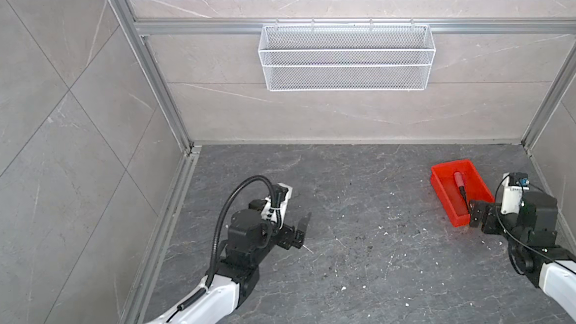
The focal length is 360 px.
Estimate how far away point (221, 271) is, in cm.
63.6
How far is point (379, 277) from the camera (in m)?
0.93
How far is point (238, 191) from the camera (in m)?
0.61
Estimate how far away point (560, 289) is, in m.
0.57
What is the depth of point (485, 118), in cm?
120.6
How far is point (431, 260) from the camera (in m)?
0.96
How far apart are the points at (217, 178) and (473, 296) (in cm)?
81.9
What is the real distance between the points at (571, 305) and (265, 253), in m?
0.53
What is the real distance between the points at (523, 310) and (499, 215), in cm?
28.0
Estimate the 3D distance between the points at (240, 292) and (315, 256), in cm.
35.7
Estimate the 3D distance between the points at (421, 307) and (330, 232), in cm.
31.0
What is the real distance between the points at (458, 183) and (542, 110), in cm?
37.6
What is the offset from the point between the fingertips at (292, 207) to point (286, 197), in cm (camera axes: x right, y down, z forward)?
0.2, -3.0, -10.9
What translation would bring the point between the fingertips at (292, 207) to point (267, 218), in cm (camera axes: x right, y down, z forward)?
-3.5, 1.2, -12.8
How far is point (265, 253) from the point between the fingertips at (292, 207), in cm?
16.6
